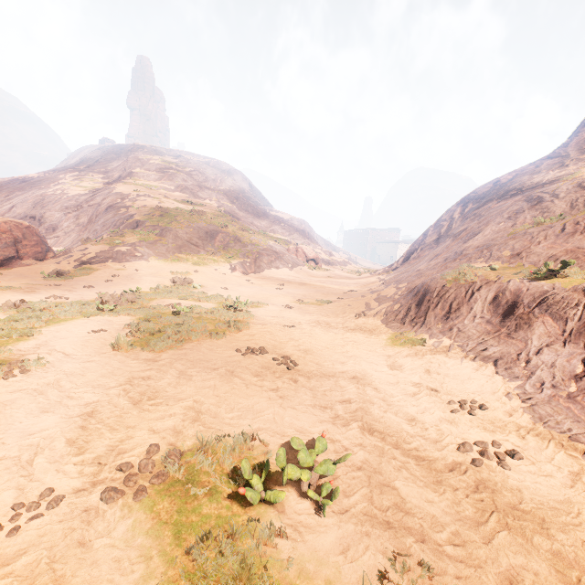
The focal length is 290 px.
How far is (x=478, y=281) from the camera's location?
9125 millimetres

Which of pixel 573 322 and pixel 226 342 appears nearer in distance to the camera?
pixel 573 322

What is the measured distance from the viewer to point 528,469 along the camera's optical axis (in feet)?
12.8

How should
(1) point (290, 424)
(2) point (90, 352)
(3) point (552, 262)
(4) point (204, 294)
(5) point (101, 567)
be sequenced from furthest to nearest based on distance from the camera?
(4) point (204, 294) > (3) point (552, 262) > (2) point (90, 352) > (1) point (290, 424) > (5) point (101, 567)

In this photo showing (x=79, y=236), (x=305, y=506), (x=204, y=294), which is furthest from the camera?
(x=79, y=236)

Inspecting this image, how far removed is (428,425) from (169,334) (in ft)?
22.4

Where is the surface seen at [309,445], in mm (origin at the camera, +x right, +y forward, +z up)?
(239, 4133, -2163)

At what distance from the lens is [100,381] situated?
218 inches

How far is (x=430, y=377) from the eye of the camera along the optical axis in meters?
6.39

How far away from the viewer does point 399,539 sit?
2840mm

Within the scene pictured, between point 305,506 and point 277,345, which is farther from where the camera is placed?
point 277,345

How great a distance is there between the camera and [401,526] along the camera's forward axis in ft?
9.82

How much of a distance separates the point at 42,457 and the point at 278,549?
9.98 feet

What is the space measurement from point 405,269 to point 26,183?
63.6 m

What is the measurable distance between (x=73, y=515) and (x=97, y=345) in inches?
213

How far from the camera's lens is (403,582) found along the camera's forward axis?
7.93ft

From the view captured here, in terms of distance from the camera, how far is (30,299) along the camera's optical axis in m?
11.5

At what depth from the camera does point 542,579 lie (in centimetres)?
258

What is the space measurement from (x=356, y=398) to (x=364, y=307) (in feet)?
25.0

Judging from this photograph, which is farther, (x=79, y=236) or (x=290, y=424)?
(x=79, y=236)

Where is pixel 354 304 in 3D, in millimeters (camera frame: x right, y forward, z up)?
(2919, 13836, -584)

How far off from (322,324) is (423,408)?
19.5 feet

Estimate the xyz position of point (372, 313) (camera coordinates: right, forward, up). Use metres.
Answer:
(3.24, 11.84, -0.83)
